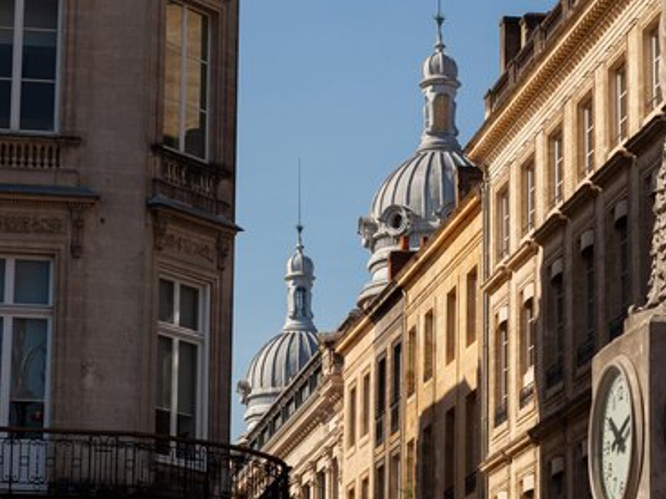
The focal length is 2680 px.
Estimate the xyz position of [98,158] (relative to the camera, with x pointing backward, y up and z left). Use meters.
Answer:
(-38.75, 1.32, 3.37)

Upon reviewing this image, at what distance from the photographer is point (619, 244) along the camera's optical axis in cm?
4939

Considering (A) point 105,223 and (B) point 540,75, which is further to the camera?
(B) point 540,75

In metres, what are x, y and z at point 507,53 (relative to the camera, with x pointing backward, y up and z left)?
(-61.17, 4.48, -3.99)

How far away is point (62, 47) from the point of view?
39.0 metres

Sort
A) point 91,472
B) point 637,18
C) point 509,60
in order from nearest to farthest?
point 91,472
point 637,18
point 509,60

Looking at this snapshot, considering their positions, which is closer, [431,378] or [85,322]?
[85,322]

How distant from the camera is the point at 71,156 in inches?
1524

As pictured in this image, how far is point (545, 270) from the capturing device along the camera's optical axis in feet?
180

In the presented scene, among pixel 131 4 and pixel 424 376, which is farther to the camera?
pixel 424 376

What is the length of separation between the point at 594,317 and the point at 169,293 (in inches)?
514

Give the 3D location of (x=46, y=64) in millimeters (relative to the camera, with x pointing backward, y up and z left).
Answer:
(-39092, 2692, 4161)

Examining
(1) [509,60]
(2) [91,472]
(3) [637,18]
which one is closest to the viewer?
(2) [91,472]

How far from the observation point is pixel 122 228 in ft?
127

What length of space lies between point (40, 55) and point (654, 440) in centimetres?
2338

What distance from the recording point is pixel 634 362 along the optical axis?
17337 millimetres

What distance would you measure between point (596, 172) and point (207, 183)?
39.2 feet

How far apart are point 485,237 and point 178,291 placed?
22090 millimetres

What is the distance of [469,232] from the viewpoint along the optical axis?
6418cm

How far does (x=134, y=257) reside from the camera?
3860 centimetres

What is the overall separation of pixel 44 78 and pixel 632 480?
23041mm

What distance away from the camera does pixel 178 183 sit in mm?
39623

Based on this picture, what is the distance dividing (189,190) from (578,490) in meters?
13.6
